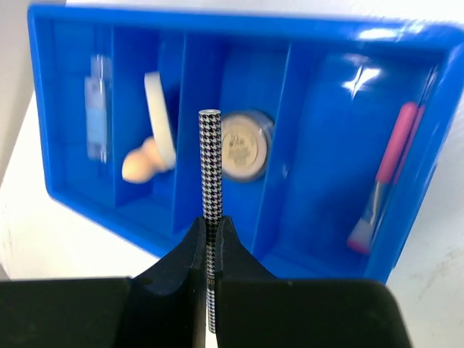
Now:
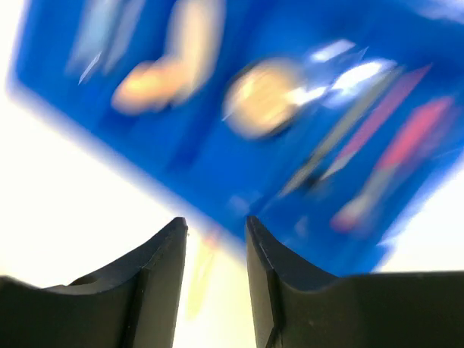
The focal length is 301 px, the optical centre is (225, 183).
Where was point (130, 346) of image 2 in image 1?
on the gripper
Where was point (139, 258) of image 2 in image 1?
on the gripper
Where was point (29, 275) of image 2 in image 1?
hidden
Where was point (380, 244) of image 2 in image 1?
hidden
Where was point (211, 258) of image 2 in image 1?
hidden
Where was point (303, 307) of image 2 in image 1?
on the gripper
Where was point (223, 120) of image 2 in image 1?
hidden
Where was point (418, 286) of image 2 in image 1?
on the gripper
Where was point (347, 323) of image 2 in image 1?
on the gripper
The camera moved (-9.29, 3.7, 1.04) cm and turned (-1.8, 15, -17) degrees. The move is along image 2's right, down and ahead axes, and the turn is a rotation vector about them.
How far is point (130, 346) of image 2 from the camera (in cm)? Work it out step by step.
In image 1: it moves with the camera, so can't triangulate
Depth by eye ≈ 6.4 cm
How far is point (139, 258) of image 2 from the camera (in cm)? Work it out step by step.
In image 1: it moves with the camera, so can't triangulate
Depth by eye ≈ 9.2 cm
